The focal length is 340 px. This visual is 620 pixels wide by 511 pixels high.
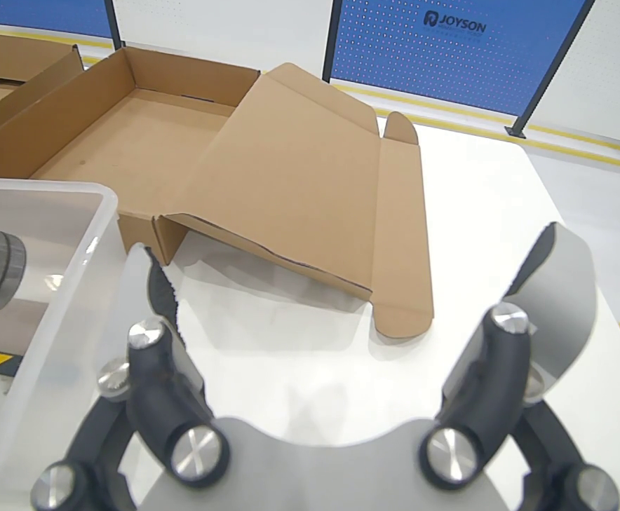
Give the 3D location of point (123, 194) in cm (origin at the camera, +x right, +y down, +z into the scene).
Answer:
(-20.9, -6.8, 38.1)

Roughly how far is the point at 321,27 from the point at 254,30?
439 mm

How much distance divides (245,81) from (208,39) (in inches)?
83.17

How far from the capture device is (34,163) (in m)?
0.38

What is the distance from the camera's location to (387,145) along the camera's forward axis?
0.49 metres

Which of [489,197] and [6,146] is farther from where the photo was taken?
[489,197]

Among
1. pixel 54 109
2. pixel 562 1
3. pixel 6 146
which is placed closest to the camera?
pixel 6 146

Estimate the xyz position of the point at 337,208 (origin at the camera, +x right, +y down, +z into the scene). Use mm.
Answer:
(32, -52, 371)

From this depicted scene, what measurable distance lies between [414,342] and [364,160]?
253 mm

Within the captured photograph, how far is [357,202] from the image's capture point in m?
0.39

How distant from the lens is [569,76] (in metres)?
1.91

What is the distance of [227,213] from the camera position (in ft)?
1.00

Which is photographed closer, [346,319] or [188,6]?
[346,319]

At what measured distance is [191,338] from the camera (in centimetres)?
29.0

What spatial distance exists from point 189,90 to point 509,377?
0.58m

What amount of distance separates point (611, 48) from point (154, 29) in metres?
2.91

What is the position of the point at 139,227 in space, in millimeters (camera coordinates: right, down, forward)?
(-146, -24, 294)

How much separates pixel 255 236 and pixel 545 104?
262.0cm

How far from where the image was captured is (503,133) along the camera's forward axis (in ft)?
7.13

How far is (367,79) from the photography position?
219.9cm

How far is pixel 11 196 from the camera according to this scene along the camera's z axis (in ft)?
0.84

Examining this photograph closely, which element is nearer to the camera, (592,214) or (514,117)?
(592,214)

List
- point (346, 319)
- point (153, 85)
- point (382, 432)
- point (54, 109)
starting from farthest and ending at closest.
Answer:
1. point (153, 85)
2. point (54, 109)
3. point (346, 319)
4. point (382, 432)
